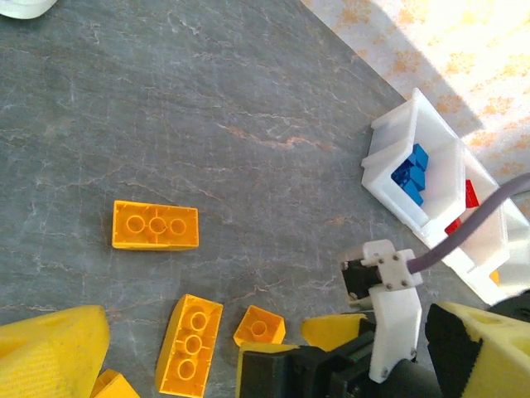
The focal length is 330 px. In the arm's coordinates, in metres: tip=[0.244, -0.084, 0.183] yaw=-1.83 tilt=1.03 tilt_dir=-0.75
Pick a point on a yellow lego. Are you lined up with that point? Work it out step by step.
Yellow lego: pixel (185, 360)
Where the gripper would land if it went straight down: (111, 332)
Gap right in the picture ~ 0.046 m
Gap up in the picture ~ -0.018 m
Picture right, in the arm's axes = (cos(yaw), sin(yaw)) = (cos(-1.83), sin(-1.83)) = (-0.256, -0.967)
Picture up, in the arm's axes = (-sin(yaw), cos(yaw)) = (0.967, -0.256)
Move = gap right * picture right + gap up * picture up = 0.046 * (-0.256, -0.967) + (-0.018) * (0.967, -0.256) = (-0.029, -0.040) m
New position = tip + move = (0.244, -0.084) + (-0.029, -0.040) = (0.215, -0.124) m
Length of the move = sqrt((-0.029)**2 + (-0.040)**2) = 0.049 m
Lined up (within 0.02 m)? 0.049 >= 0.02, so no
